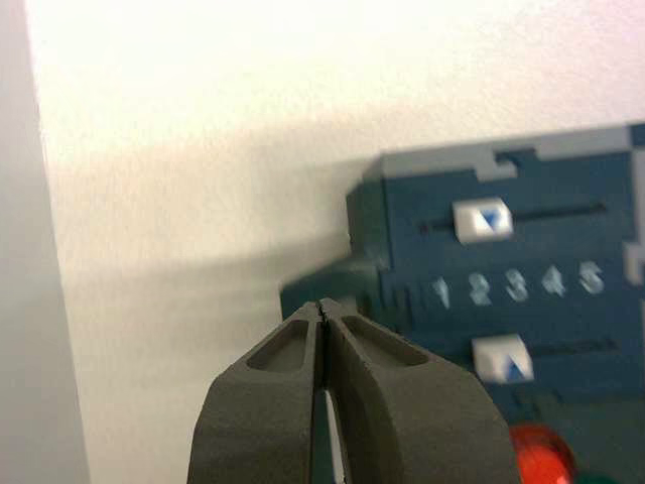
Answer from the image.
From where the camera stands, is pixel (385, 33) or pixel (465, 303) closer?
pixel (465, 303)
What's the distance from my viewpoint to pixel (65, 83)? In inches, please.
10.2
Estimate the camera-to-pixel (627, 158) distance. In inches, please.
7.2
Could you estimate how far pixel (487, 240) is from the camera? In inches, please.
7.1
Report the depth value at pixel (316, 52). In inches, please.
10.4
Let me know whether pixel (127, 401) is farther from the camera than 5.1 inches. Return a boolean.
true
